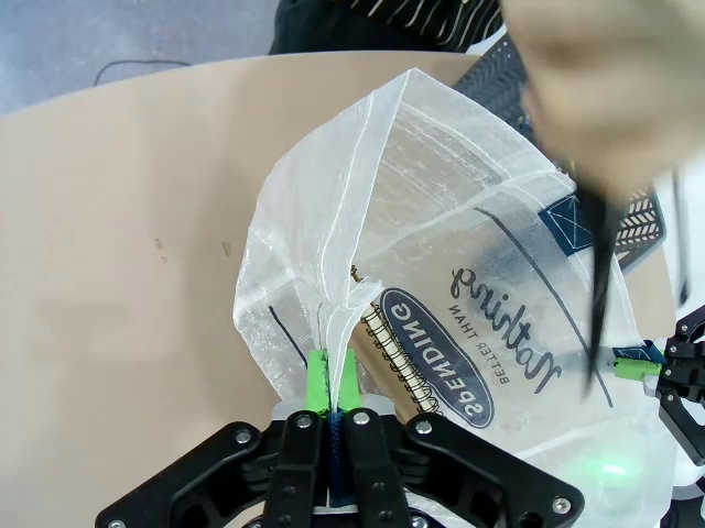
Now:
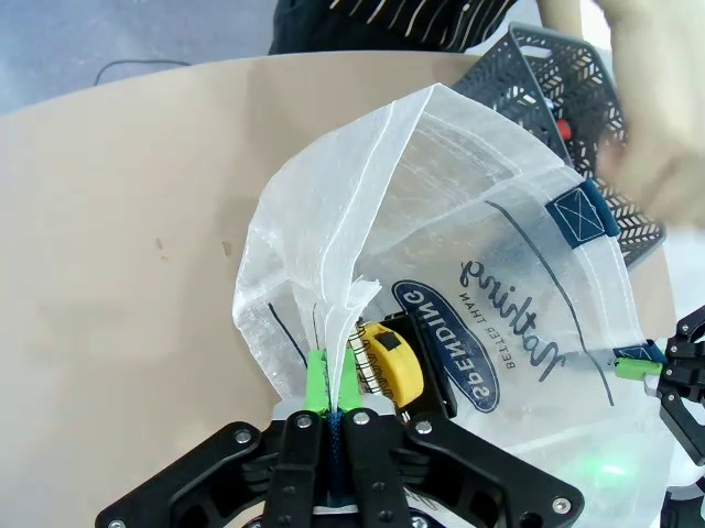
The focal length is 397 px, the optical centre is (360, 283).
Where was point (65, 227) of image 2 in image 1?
[64, 228]
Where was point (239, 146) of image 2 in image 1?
[238, 147]
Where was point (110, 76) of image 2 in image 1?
[110, 76]
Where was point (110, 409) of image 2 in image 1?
[109, 410]
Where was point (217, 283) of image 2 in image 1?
[216, 284]
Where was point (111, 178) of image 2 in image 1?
[110, 179]
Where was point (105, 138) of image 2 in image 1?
[104, 139]
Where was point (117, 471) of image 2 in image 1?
[116, 471]
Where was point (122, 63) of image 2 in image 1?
[122, 63]
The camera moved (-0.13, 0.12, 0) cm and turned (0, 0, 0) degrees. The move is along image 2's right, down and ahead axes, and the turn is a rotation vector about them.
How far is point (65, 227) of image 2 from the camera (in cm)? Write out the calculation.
Match in image 1: (64, 228)
Lens distortion: too large to triangulate
Depth by eye ≈ 27.5 cm
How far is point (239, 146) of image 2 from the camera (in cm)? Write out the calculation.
Match in image 1: (238, 147)
Lens distortion: too large to triangulate
Depth by eye ≈ 35.0 cm
